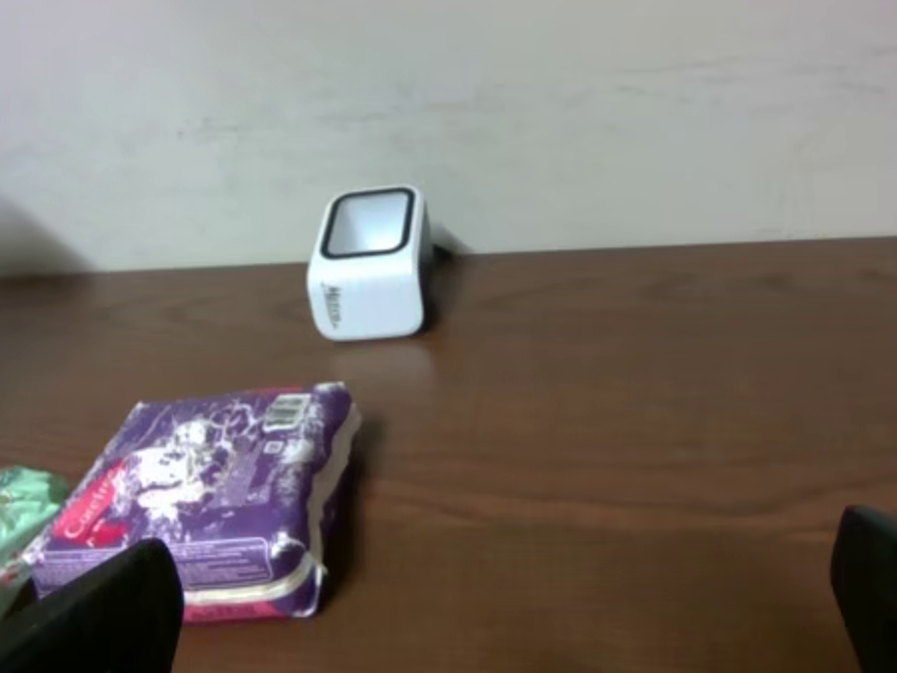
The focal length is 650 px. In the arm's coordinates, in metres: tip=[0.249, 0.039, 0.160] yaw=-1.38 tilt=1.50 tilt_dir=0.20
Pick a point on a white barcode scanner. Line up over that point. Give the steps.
White barcode scanner: pixel (370, 256)
Going straight down, the gripper lands: below the picture
Error right in the picture ≈ -0.103 m
Error up in the picture ≈ 0.399 m
Picture right, in the arm's axes = (cos(yaw), sin(yaw)) = (cos(-1.38), sin(-1.38)) = (0.190, -0.982)
Picture up, in the arm's axes = (-sin(yaw), cos(yaw)) = (0.982, 0.190)
Move = error right × picture right + error up × picture up = -0.103 × (0.190, -0.982) + 0.399 × (0.982, 0.190) = (0.372, 0.177) m
Goal = tip + move = (0.249, 0.039) + (0.372, 0.177) = (0.621, 0.216) m
Distance to move = √(0.372² + 0.177²) = 0.412 m
Lined up before moving (within 0.02 m)? 0.412 ≥ 0.02, so no
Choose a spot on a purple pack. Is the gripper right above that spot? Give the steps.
Purple pack: pixel (216, 474)
Going straight down, the gripper lands: below the picture
Error right in the picture ≈ -0.140 m
Error up in the picture ≈ 0.168 m
Picture right, in the arm's axes = (cos(yaw), sin(yaw)) = (cos(-1.38), sin(-1.38)) = (0.190, -0.982)
Picture up, in the arm's axes = (-sin(yaw), cos(yaw)) = (0.982, 0.190)
Move = error right × picture right + error up × picture up = -0.140 × (0.190, -0.982) + 0.168 × (0.982, 0.190) = (0.138, 0.169) m
Goal = tip + move = (0.249, 0.039) + (0.138, 0.169) = (0.387, 0.208) m
Distance to move = √(0.138² + 0.169²) = 0.218 m
Lined up (within 0.02 m)? 0.218 ≥ 0.02, so no
